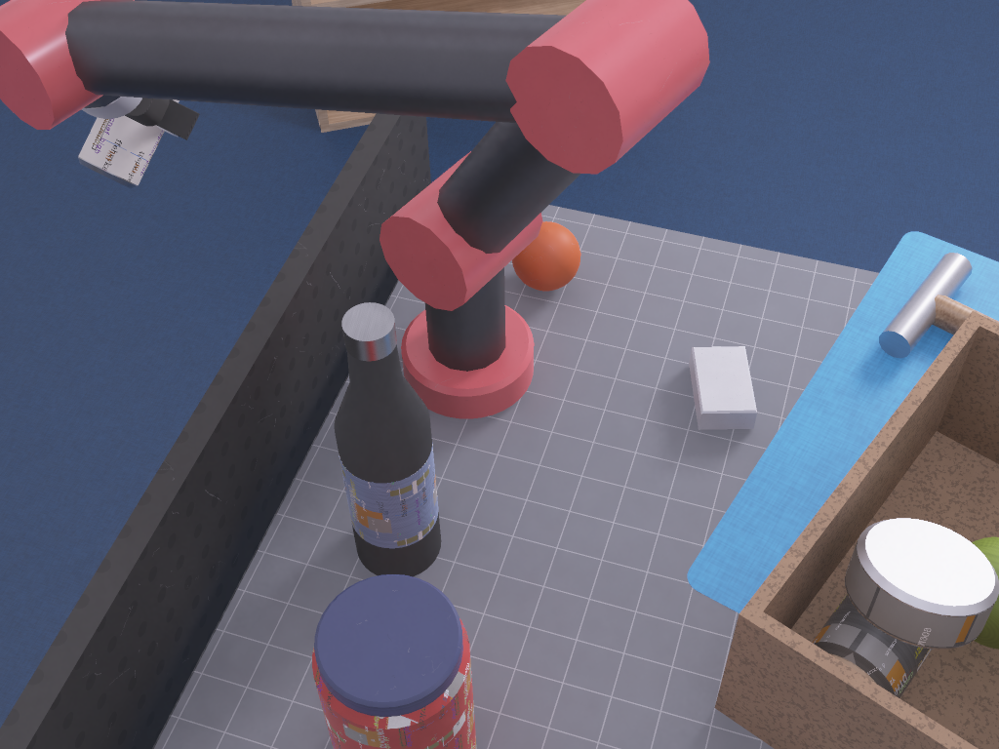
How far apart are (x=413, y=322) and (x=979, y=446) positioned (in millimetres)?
434

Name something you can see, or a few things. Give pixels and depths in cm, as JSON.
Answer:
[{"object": "bottle", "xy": [385, 451], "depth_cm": 76.4}, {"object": "jar", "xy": [394, 667], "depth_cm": 66.4}]

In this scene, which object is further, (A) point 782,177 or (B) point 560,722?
(A) point 782,177

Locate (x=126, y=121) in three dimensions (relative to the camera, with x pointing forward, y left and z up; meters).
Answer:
(1.041, 0.308, 0.209)

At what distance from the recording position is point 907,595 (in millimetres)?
727

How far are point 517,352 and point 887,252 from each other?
1.52m

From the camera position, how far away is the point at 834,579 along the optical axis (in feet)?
2.84

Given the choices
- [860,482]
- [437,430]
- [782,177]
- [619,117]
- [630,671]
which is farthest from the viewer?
[782,177]

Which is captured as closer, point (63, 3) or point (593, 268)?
point (63, 3)

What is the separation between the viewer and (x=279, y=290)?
0.91 metres

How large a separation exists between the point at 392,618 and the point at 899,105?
7.171 feet

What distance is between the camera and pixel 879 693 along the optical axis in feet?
2.24

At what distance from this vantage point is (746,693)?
76.9 cm

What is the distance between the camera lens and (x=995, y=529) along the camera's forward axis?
0.89m

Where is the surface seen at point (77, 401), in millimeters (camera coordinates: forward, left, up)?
(2096, 701, -45)

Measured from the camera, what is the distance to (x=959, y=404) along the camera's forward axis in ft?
3.00

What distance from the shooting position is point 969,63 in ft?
8.71

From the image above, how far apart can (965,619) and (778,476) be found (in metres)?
0.22
